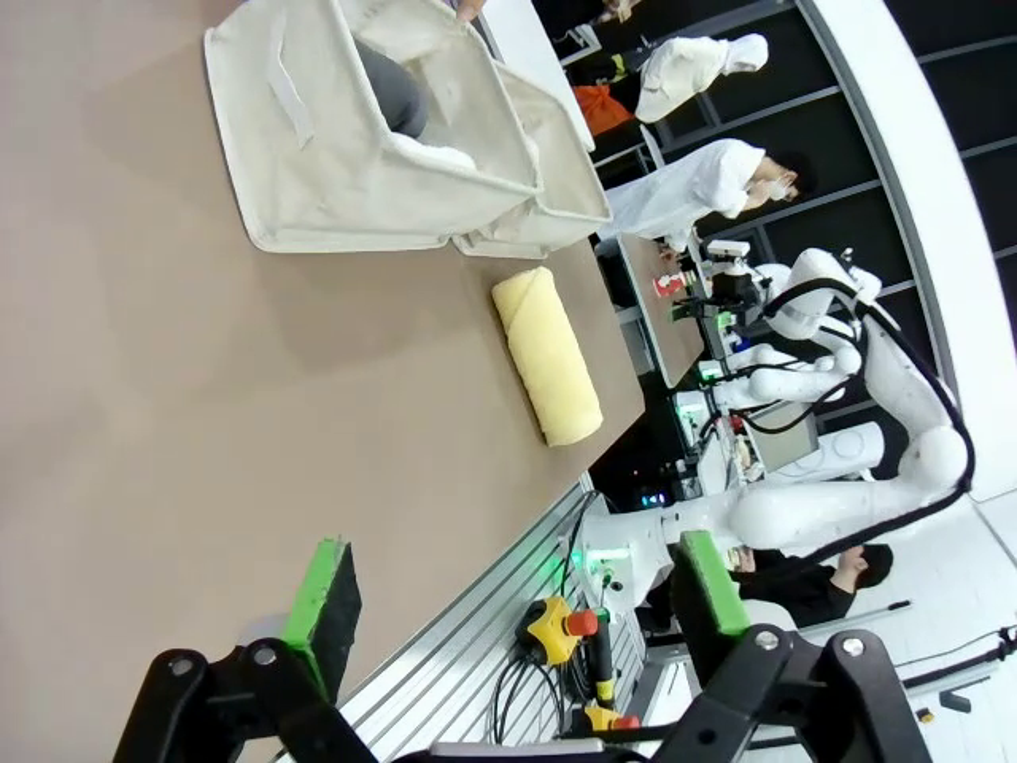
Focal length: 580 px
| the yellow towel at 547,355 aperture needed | 7.9 centimetres. |
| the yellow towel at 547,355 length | 20.8 centimetres. |
